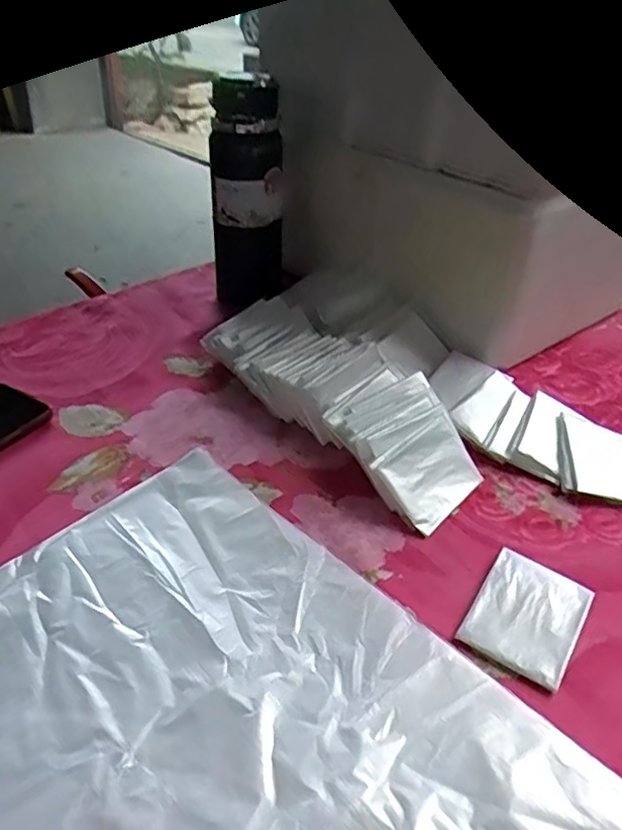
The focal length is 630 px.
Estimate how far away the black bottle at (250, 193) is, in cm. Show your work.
Endpoints: (243, 73), (250, 305)
Physical span ≈ 25.5 cm
Apparent span = √((250 − 243)² + (305 − 73)²) = 232 px
Depth = focal length × physical span ÷ apparent span = 630 × 25.5 ÷ 232 = 69.2 cm
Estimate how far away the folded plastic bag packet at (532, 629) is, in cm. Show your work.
Endpoints: (477, 594), (576, 646)
Physical span ≈ 7.3 cm
Apparent span = √((576 − 477)² + (646 − 594)²) = 112 px
Depth = focal length × physical span ÷ apparent span = 630 × 7.3 ÷ 112 = 41.1 cm
